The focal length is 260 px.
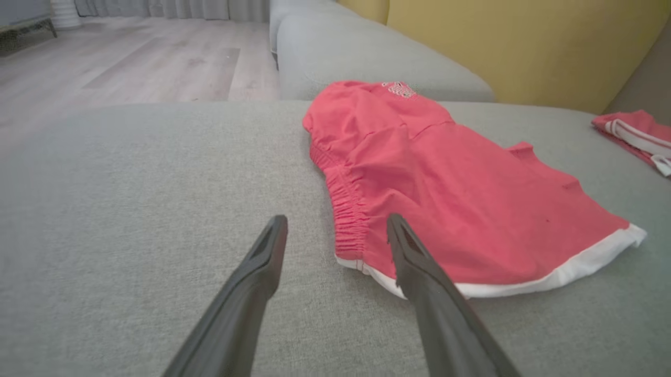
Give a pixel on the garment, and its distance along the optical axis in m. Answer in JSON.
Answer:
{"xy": [451, 193], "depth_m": 0.216}

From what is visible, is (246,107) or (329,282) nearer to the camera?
(329,282)

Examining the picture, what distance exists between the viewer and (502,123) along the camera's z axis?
377 mm

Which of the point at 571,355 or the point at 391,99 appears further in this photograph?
the point at 391,99

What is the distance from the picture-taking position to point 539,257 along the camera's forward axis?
0.602 ft

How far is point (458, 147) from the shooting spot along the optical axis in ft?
0.83

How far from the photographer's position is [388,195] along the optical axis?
0.17 meters

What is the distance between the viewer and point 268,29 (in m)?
2.77

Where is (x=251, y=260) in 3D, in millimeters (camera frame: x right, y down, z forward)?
(-27, 19, 81)

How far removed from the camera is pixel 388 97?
322 millimetres

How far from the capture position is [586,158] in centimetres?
32.1

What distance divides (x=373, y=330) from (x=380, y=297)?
21mm

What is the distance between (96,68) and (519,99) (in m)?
2.13

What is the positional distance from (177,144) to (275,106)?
0.484 ft

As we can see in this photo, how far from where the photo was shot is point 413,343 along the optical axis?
0.15m

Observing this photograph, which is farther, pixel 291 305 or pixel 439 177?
pixel 439 177

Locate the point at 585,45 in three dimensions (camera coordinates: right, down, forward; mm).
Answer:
(587, -365, 563)

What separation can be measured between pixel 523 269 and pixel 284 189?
0.18 meters
